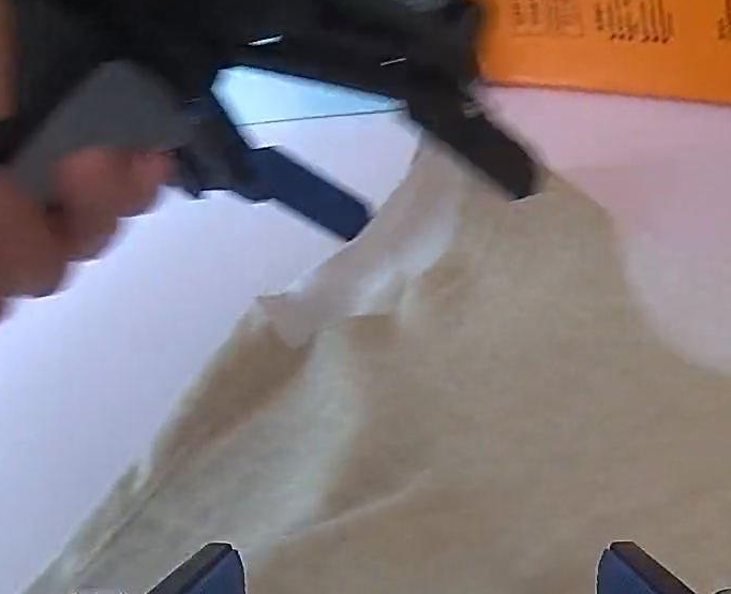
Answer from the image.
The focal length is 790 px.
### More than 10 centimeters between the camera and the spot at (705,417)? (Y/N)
Y.

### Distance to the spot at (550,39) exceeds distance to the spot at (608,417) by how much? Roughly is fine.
Roughly 15 centimeters.

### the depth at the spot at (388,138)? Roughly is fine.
Roughly 43 centimeters.

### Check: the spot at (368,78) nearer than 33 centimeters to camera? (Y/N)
Y.

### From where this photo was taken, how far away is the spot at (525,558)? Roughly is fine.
Roughly 21 centimeters.

